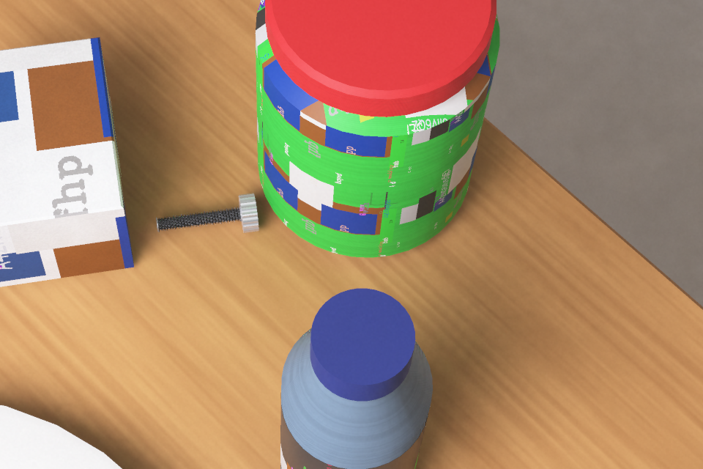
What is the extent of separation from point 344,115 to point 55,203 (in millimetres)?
111

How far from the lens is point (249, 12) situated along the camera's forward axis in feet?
2.184

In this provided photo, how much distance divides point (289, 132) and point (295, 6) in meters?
0.046

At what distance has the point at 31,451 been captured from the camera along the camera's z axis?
22.11 inches

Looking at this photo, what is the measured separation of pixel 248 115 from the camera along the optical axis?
0.644 m

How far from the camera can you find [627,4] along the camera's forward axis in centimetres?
154.1

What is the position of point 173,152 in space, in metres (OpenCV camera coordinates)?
(-0.069, -0.032, 0.636)

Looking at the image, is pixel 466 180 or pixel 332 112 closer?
pixel 332 112

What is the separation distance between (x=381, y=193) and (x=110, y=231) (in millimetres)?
98

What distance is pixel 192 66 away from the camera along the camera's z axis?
0.653m

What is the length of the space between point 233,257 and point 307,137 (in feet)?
0.286

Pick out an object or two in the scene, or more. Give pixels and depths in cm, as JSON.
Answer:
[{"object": "bolt", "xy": [218, 217], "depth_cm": 61.4}]

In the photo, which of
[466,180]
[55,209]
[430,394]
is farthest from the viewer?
[466,180]

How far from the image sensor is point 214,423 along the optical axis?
58.7cm

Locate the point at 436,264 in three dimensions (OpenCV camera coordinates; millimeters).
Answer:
(32, 11, 619)

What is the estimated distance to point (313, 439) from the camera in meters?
0.495

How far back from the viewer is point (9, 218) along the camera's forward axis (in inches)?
22.25

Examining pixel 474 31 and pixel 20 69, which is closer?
pixel 474 31
